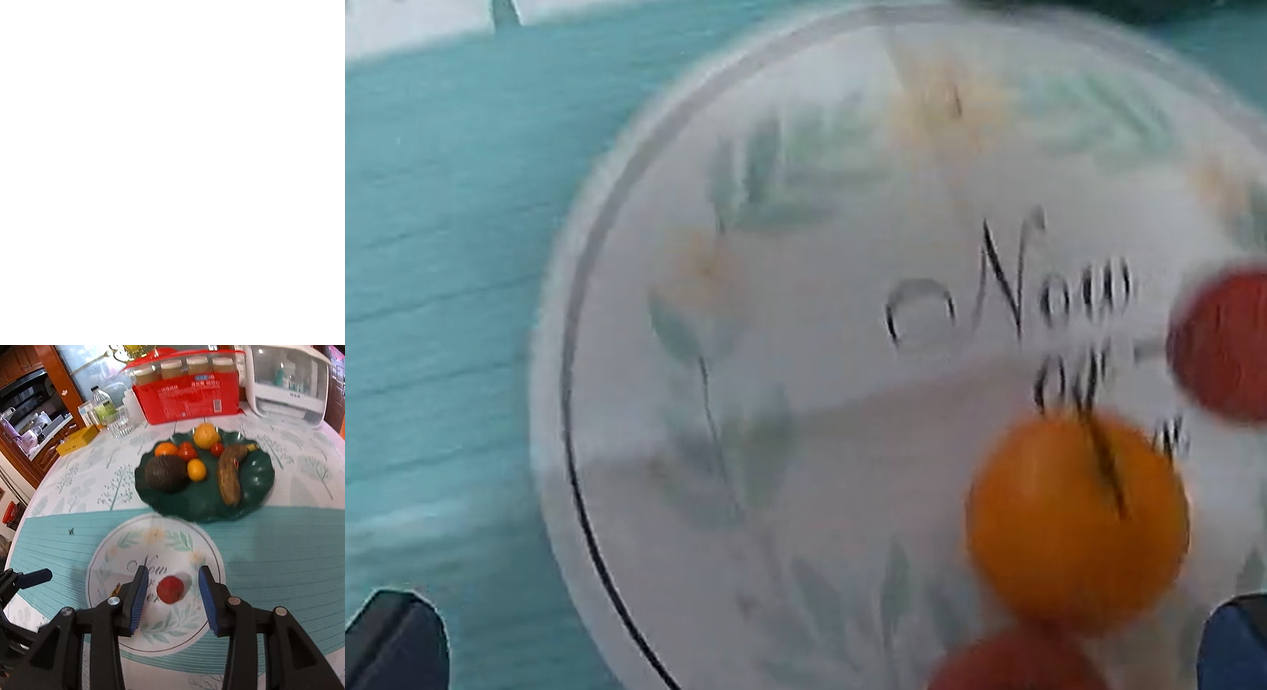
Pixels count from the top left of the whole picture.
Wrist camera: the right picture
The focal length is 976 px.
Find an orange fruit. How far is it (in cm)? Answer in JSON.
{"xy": [1076, 521], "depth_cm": 15.5}
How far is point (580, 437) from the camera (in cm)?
18.2
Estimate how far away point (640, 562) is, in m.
0.174
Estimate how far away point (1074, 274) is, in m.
0.209
